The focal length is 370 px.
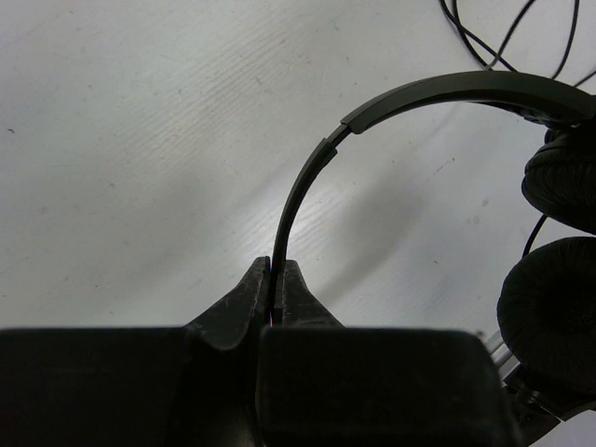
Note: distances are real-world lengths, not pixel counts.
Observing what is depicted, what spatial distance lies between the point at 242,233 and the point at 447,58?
0.199 metres

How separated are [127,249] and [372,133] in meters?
0.185

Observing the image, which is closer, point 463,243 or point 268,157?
point 268,157

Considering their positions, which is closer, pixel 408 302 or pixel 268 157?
pixel 268 157

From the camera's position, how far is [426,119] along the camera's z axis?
0.273m

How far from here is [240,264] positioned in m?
0.254

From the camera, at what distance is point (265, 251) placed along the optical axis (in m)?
0.257

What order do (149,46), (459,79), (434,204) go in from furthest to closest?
(434,204) > (149,46) > (459,79)

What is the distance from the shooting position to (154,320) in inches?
9.63

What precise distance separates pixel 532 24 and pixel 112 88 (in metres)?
0.313

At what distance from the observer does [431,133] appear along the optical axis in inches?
10.87

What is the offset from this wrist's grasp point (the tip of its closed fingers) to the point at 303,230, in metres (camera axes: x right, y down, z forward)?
(0.014, -0.014, 0.112)

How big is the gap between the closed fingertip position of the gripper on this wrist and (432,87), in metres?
0.086

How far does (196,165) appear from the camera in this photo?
0.775 ft

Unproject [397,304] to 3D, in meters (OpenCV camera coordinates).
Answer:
(0.085, 0.062, 0.292)

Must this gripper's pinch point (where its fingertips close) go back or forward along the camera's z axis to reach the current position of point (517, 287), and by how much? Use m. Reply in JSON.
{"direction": "forward", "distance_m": 0.020}

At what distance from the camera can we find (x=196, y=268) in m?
0.246

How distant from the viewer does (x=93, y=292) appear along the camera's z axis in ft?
0.761

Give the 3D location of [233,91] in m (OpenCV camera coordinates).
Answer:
(-0.037, -0.087, 0.235)

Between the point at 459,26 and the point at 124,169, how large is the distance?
0.256 metres

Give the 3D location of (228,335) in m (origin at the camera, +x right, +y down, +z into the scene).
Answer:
(-0.013, 0.022, 0.074)

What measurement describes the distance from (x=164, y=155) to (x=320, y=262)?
0.130 metres

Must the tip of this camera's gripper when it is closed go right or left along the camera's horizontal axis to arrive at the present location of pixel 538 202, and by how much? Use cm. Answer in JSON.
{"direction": "right", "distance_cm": 10.5}

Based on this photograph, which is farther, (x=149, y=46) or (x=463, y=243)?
(x=463, y=243)

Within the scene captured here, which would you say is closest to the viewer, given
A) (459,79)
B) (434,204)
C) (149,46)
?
(459,79)

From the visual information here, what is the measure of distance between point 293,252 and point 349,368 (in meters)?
0.231

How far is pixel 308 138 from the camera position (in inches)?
9.94
